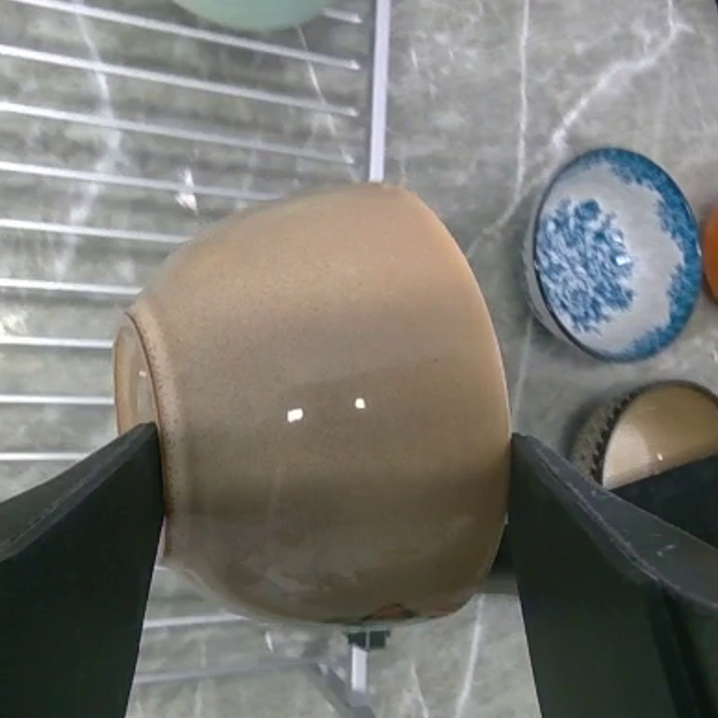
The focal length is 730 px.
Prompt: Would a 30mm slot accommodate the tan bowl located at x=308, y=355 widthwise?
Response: No.

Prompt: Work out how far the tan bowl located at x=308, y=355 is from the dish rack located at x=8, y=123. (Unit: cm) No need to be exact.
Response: 27

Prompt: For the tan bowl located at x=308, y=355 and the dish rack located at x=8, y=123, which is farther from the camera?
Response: dish rack

